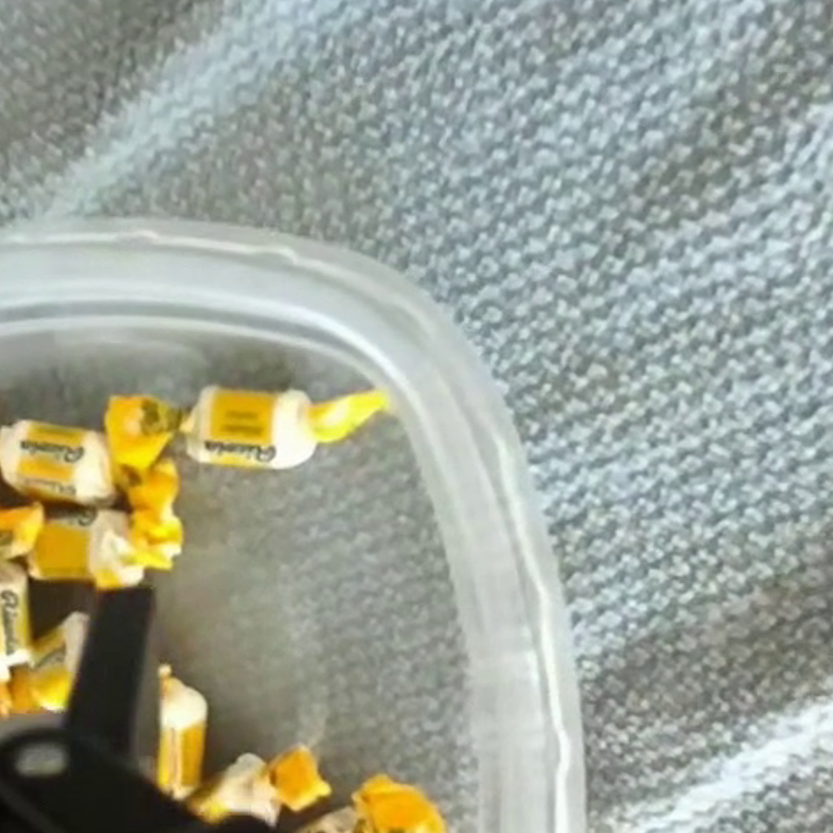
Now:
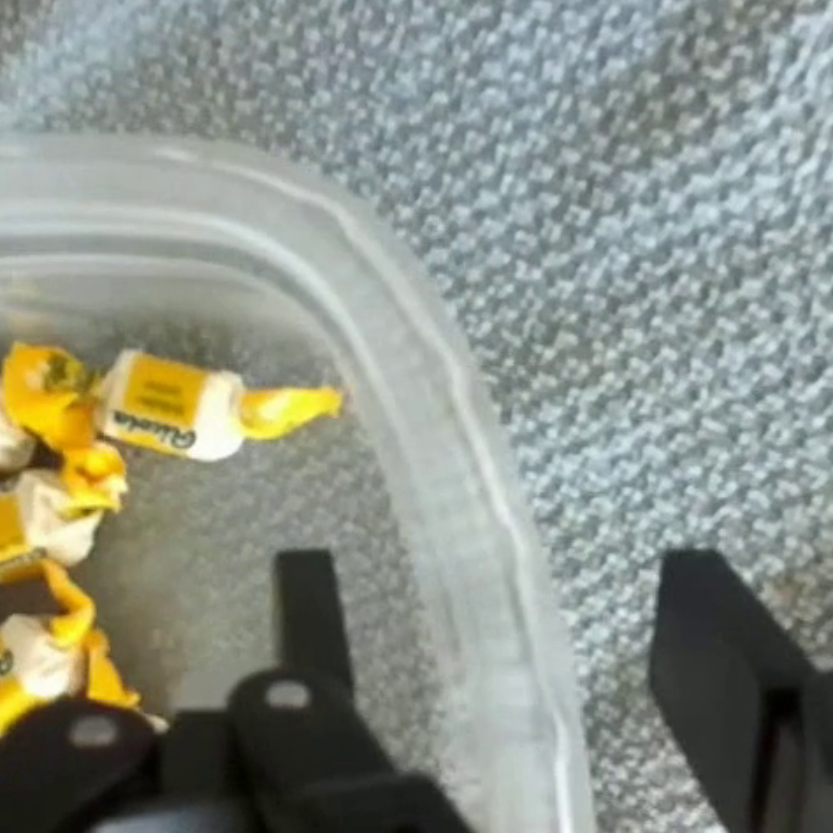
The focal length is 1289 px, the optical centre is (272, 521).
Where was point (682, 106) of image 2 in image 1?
[709, 176]
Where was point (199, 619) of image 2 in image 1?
[272, 588]
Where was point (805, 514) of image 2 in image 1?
[793, 529]
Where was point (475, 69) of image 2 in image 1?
[531, 132]
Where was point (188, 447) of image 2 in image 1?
[269, 460]
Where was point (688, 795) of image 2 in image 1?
[678, 759]
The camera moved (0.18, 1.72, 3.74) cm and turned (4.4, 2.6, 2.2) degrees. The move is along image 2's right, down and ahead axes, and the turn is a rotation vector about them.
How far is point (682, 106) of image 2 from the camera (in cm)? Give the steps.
In image 1: (709, 176)
Lens distortion: small
With the camera's turn undone = (709, 176) rotated by (-4.4, -2.6, -2.2) degrees = (626, 269)
Parallax in y = 269 − 106 = 163 px
Pixels from centre = 269 − 521 = -252 px
Depth = (focal length × move down − pixels from centre × move ahead) / parallax = (1289 × 1.72 − (-252) × 3.74) / 163 = (2217.08 − (-942.48)) / 163 = 3159.56 / 163 = 19.4 cm
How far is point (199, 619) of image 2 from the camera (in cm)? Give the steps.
In image 1: (272, 588)
Lens distortion: small
With the camera's turn undone = (272, 588) rotated by (-4.4, -2.6, -2.2) degrees = (218, 689)
Parallax in y = 689 − 619 = 70 px
Pixels from centre = 689 − 521 = 168 px
Depth = (focal length × move down − pixels from centre × move ahead) / parallax = (1289 × 1.72 − 168 × 3.74) / 70 = (2217.08 − 628.32) / 70 = 1588.76 / 70 = 22.7 cm
